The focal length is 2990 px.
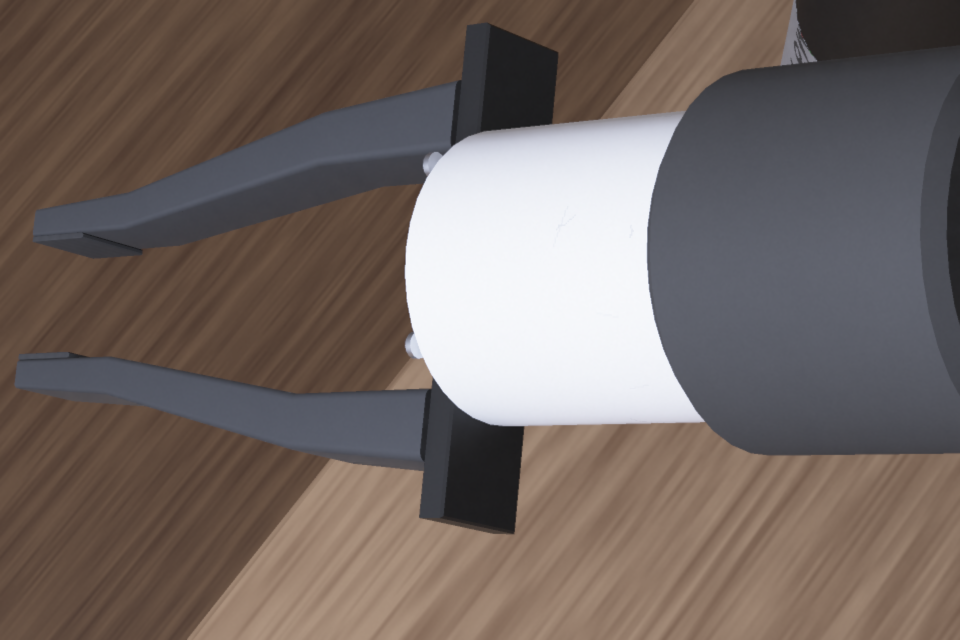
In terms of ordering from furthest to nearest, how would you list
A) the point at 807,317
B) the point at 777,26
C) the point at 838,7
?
the point at 777,26, the point at 838,7, the point at 807,317

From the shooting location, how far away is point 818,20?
767 mm

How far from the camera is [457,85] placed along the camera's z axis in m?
0.57

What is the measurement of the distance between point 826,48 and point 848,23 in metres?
0.02

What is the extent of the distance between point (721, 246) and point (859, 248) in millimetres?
27

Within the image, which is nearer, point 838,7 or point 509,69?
point 509,69

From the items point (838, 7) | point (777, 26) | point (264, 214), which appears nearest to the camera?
point (264, 214)

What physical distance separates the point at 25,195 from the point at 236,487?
20.2cm

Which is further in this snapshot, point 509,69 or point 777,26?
point 777,26

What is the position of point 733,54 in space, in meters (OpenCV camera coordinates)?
(0.077, -0.081, 0.912)

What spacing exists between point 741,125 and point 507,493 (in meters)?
0.10

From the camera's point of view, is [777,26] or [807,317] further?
[777,26]

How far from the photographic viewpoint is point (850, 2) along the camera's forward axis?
752mm

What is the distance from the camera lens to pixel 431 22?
1633mm

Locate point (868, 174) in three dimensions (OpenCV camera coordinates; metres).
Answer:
(0.062, -0.023, 0.479)

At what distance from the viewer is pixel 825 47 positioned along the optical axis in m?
0.77

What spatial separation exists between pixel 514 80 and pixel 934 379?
0.426ft

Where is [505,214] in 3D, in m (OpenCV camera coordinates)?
(0.005, -0.019, 0.535)

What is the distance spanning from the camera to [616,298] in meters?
0.52

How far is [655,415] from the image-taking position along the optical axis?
1.758 feet

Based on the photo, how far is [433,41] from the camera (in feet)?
5.34

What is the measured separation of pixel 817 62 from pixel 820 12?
251mm

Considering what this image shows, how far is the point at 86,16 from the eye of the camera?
163.4 centimetres
